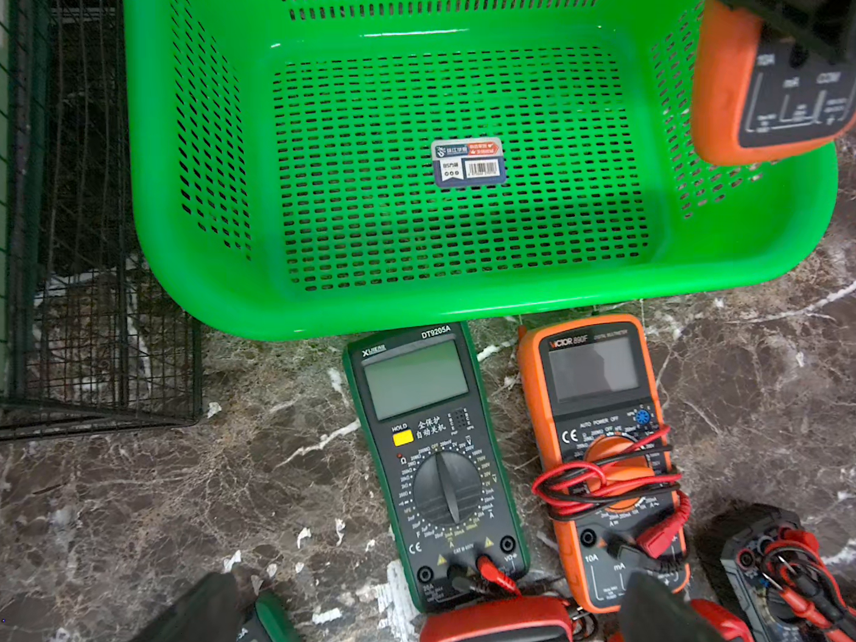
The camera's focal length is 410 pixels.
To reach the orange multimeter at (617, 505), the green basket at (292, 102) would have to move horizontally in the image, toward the right.
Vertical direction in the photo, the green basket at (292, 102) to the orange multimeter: down.
